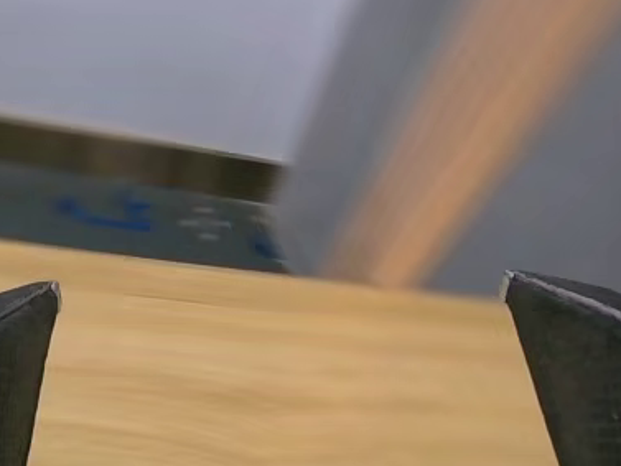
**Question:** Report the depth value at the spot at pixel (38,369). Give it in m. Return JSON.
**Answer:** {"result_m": 0.090}

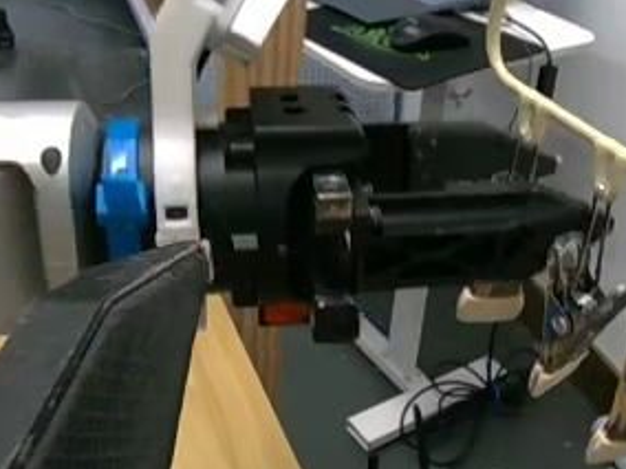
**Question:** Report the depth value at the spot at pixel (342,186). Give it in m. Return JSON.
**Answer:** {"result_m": 0.213}

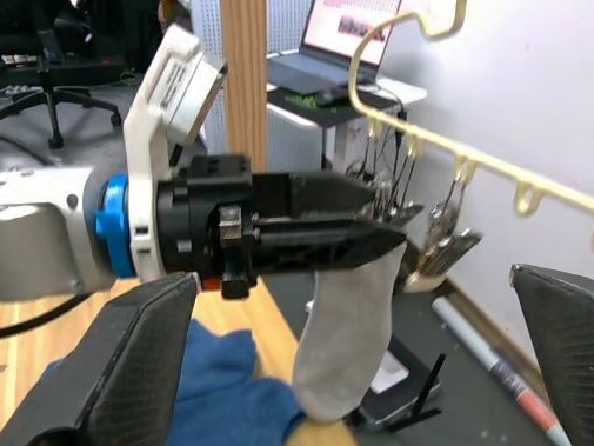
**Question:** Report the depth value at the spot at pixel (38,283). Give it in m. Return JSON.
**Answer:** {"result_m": 0.202}

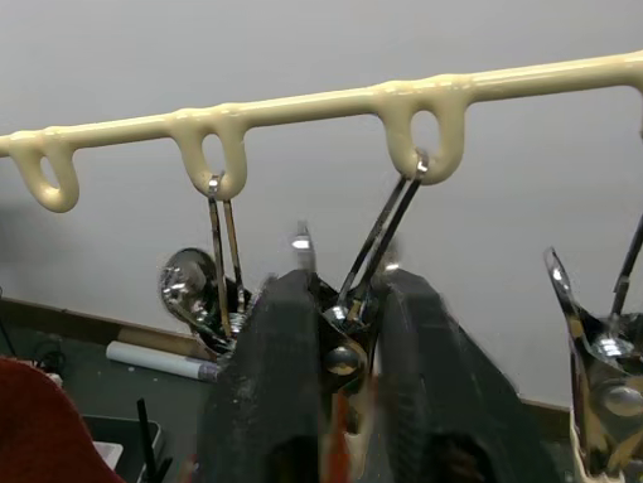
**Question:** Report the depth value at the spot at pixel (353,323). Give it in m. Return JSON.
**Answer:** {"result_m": 0.097}

